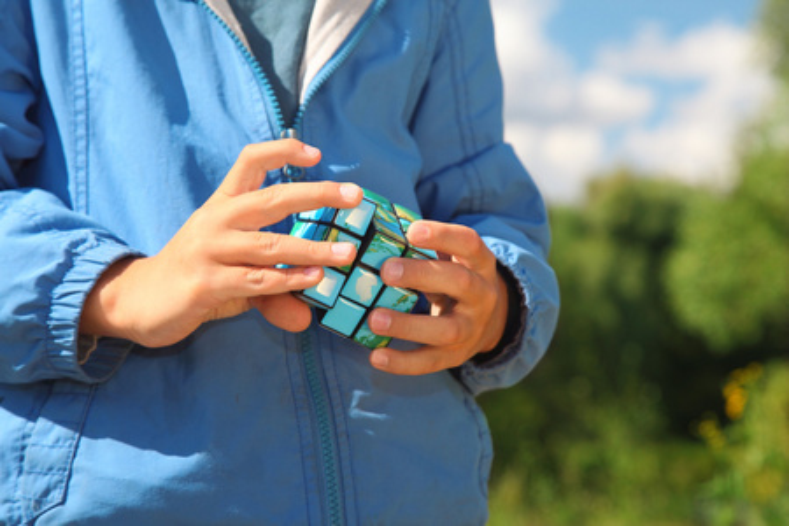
**Question:** i need the depth for the rubik's cube
(a) 108 inches
(b) 23 inches
(c) 38 inches
(d) 64 inches
**Answer:** b

